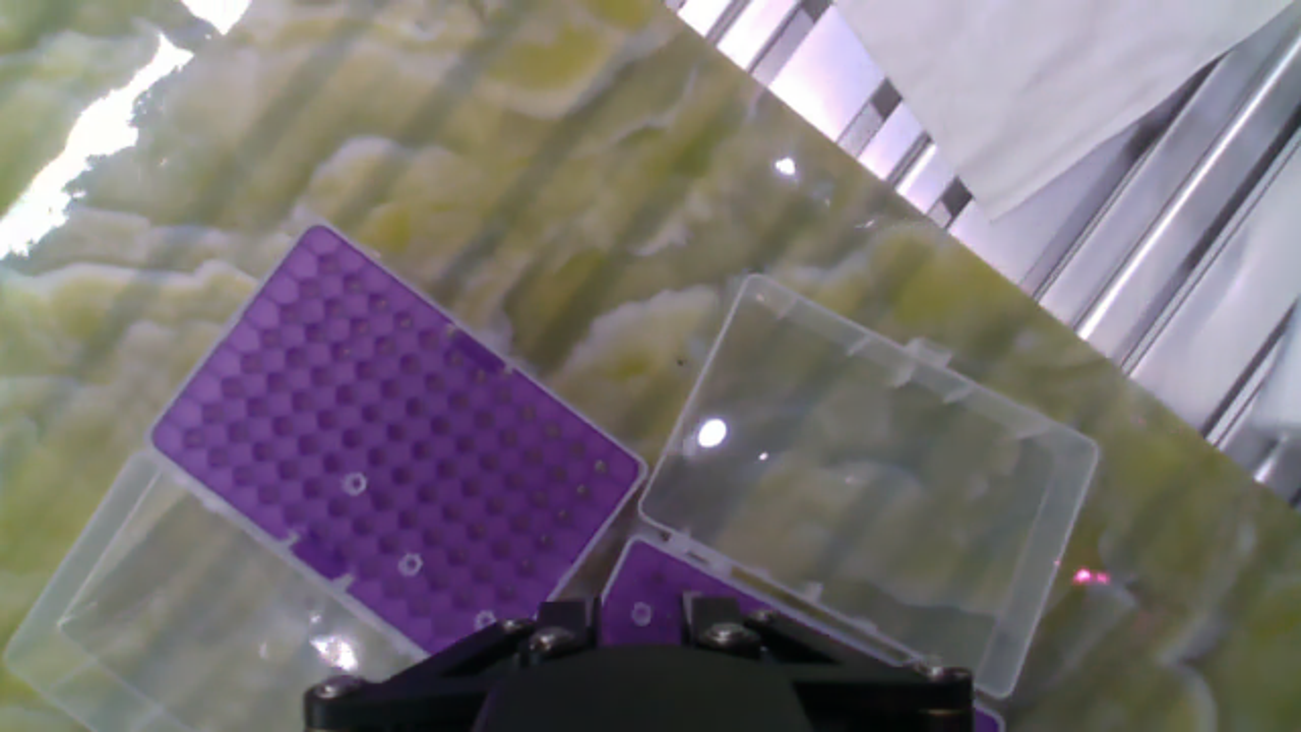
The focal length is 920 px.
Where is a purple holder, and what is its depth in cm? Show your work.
Position in the image: (358, 428)
Opposite edges: (230, 330), (563, 580)
Span in the image = sqrt((563 - 230)**2 + (580 - 330)**2) = 416 px
Physical span ~ 12.1 cm
Distance = focal length * physical span / span in the image = 920 * 12.1 / 416 = 26.8 cm
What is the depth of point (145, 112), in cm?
31.2
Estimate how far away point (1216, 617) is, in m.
0.318
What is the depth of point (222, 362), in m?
0.267
